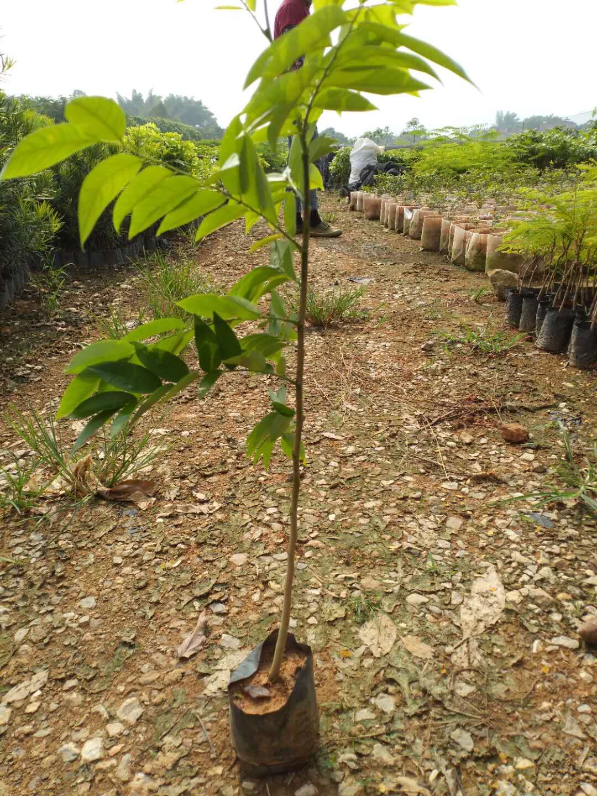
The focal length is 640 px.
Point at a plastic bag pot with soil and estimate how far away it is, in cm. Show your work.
Position in the image: (283, 713)
Opposite edges: (269, 774), (277, 632)
Span in pixels = √((277 − 269)² + (774 − 632)²) = 142 px
True span ≈ 16.8 cm
Depth = focal length × true span ÷ span in pixels = 640 × 16.8 ÷ 142 = 75.7 cm
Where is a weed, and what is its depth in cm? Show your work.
Position in the image: (84, 461)
Opposite edges: (8, 423), (146, 466)
Span in pixels = √((146 − 8)² + (466 − 423)²) = 145 px
True span ≈ 28.0 cm
Depth = focal length × true span ÷ span in pixels = 640 × 28.0 ÷ 145 = 123.6 cm
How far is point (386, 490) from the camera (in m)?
1.221
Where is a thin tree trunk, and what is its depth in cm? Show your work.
Position in the image: (300, 416)
Opposite edges: (276, 679), (304, 126)
Span in pixels = √((304 − 276)² + (679 − 126)²) = 554 px
True span ≈ 60.3 cm
Depth = focal length × true span ÷ span in pixels = 640 × 60.3 ÷ 554 = 69.7 cm
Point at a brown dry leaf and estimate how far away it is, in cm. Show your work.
Position in the image: (132, 492)
Opposite edges: (98, 492), (157, 490)
Span in pixels = √((157 − 98)² + (492 − 490)²) = 59 px
True span ≈ 11.2 cm
Depth = focal length × true span ÷ span in pixels = 640 × 11.2 ÷ 59 = 121.5 cm
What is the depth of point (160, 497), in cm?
121.8
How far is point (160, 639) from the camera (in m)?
0.945
